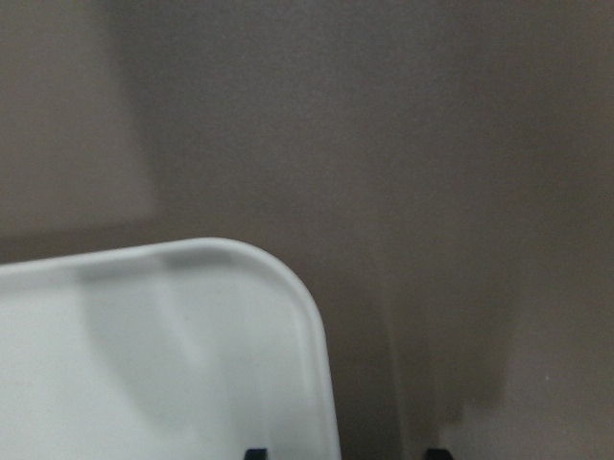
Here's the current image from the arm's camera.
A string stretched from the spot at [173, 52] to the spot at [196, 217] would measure 2 in.
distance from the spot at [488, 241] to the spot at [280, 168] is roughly 3 in
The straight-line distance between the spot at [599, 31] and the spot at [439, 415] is 5 in.
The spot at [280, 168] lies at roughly 6 in from the camera.
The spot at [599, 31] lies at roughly 5 in from the camera.
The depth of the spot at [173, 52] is 5 in.
